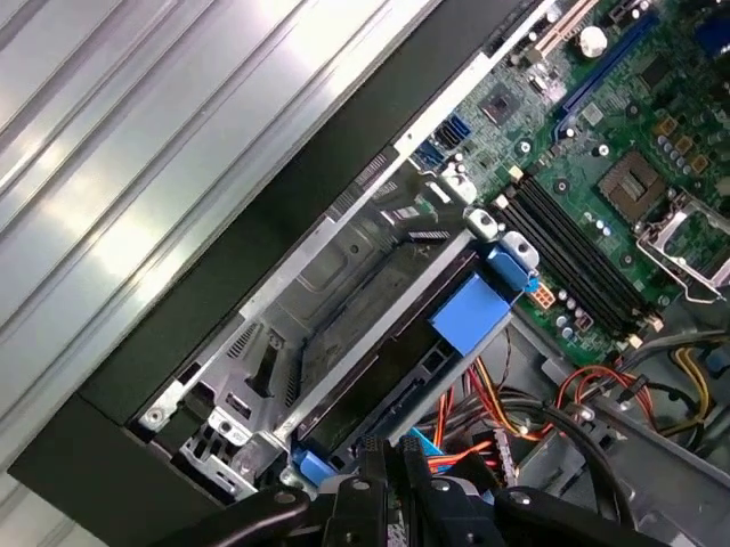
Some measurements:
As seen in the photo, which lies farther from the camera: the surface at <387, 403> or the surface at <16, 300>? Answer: the surface at <16, 300>
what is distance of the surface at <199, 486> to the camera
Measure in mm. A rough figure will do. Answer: ~152mm
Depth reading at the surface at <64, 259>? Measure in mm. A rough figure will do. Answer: ~302mm
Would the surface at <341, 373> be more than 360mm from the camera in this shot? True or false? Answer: false
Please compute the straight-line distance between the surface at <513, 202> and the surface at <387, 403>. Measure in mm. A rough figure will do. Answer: ~189mm
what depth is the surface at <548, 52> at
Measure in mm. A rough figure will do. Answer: ~291mm
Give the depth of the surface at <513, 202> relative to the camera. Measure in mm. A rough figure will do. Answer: ~306mm
